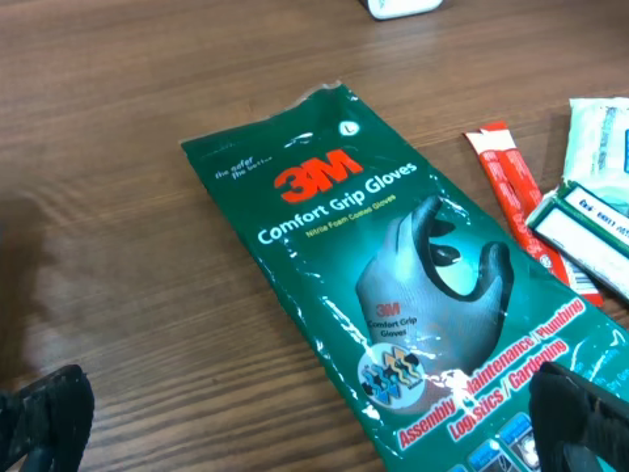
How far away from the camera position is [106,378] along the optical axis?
0.217 m

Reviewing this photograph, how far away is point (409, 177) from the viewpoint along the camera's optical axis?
0.901ft

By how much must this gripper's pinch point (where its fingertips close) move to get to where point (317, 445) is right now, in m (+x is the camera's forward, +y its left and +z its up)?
(0.100, -0.003, -0.063)

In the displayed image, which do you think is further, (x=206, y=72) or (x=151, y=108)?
(x=206, y=72)

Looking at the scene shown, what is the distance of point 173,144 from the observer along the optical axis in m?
0.327

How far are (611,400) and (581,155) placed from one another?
257 millimetres

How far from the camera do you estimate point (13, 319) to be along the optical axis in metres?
0.239

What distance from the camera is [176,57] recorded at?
40.6 centimetres

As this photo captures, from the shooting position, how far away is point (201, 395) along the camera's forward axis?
0.211 meters

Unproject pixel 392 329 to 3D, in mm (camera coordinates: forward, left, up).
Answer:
(213, -39, -47)

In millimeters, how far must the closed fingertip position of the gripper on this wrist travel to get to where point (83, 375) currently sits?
49

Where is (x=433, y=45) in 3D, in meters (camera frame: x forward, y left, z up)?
(0.404, -0.113, 0.182)

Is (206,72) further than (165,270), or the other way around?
(206,72)

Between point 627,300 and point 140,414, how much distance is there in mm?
254

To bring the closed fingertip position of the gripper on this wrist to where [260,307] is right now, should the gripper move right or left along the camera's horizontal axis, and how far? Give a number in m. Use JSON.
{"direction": "left", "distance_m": 0.029}

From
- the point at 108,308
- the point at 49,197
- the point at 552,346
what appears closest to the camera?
the point at 552,346

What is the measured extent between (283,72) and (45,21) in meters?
0.289

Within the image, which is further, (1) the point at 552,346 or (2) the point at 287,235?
(2) the point at 287,235

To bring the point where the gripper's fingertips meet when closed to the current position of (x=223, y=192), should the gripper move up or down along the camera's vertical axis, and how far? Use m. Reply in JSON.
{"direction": "up", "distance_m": 0.062}

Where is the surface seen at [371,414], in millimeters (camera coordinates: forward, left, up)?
(190, -26, -80)

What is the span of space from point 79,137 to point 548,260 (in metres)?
0.347

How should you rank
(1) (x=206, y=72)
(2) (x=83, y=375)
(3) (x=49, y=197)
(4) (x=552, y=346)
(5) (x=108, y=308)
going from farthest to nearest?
(1) (x=206, y=72)
(3) (x=49, y=197)
(5) (x=108, y=308)
(4) (x=552, y=346)
(2) (x=83, y=375)

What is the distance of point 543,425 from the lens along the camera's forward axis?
0.285 ft

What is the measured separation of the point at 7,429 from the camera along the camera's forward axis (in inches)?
2.66

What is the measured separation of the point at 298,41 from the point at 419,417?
0.361 meters

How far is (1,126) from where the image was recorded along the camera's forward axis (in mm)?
347

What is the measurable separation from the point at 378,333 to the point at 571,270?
11.9cm
